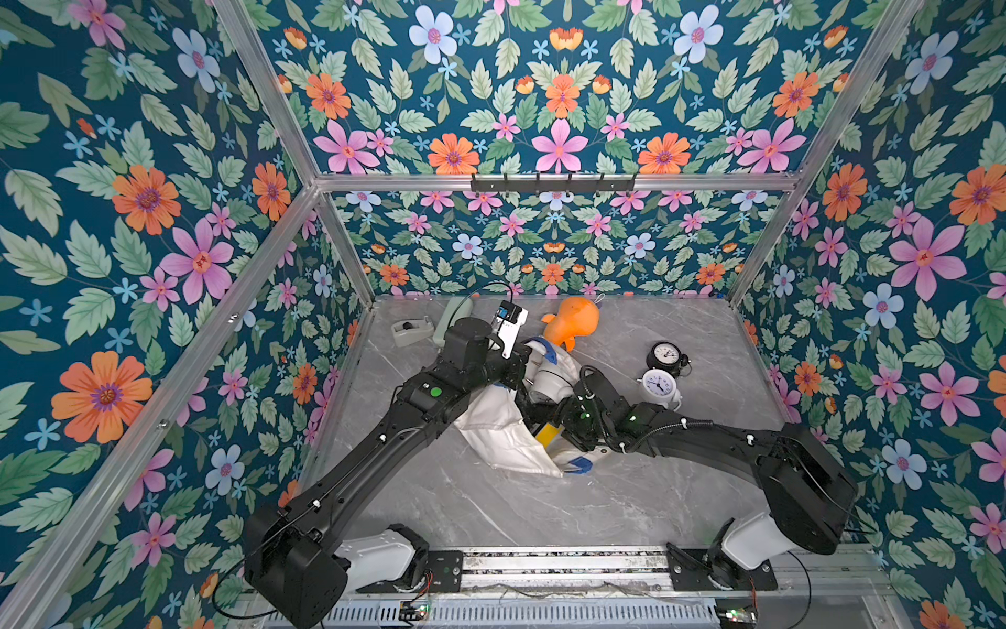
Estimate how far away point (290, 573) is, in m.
0.38
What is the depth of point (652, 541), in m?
0.79
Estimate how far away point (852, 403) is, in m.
0.83
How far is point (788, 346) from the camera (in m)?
1.03
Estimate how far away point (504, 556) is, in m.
0.79
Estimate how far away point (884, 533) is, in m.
0.76
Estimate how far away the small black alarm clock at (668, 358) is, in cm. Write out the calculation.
True size ≈ 12.0 cm
Opposite edges: (648, 353), (689, 363)
Size in pixels = sqrt((689 - 648)^2 + (363 - 353)^2) = 42 px
Focal length ≈ 380 px
Distance = focal length * true size / size in pixels = 380 * 12.0 / 42 = 108.6 cm
